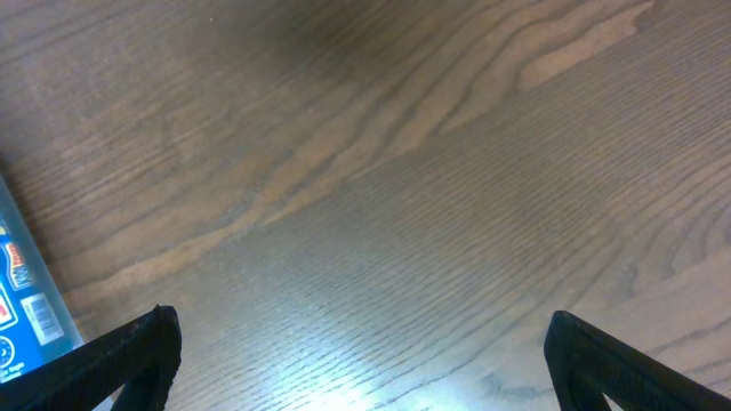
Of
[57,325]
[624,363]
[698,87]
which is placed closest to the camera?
[624,363]

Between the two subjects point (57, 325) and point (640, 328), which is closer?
point (57, 325)

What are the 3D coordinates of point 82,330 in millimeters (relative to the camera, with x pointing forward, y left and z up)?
(278, 211, -96)

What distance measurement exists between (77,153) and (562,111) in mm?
369

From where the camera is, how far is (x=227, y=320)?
28.0cm

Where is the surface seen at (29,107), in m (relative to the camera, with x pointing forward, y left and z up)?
(0.274, 0.249, 0.072)

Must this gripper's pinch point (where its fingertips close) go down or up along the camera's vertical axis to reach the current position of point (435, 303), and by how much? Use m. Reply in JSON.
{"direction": "down", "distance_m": 0.041}

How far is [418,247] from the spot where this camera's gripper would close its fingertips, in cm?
19.2

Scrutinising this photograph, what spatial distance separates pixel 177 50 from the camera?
0.276 metres

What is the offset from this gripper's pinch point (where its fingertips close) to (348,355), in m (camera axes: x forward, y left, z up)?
(0.187, 0.010, -0.081)

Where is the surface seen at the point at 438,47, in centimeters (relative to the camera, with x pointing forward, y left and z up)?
(28.0, -5.8, 11.9)

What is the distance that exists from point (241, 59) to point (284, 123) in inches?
2.28

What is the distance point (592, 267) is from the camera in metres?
0.285

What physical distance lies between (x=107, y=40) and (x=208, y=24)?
3.00 inches

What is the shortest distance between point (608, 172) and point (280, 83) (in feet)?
0.852

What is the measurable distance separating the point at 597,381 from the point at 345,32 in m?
0.270

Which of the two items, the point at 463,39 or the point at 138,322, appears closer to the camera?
the point at 138,322

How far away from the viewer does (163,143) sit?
0.908 ft

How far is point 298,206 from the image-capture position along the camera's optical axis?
279mm

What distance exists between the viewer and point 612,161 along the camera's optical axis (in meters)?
0.284

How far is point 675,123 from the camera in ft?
0.931

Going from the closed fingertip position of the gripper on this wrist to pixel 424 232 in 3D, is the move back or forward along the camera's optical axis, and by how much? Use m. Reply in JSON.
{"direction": "forward", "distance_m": 0.187}

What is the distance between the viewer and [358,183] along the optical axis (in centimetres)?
28.0

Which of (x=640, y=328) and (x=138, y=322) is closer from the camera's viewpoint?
(x=138, y=322)

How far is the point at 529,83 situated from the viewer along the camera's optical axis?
0.923 feet

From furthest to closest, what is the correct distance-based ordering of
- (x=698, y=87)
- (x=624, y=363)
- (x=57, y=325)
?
(x=698, y=87) → (x=57, y=325) → (x=624, y=363)

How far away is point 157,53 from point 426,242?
0.813 ft
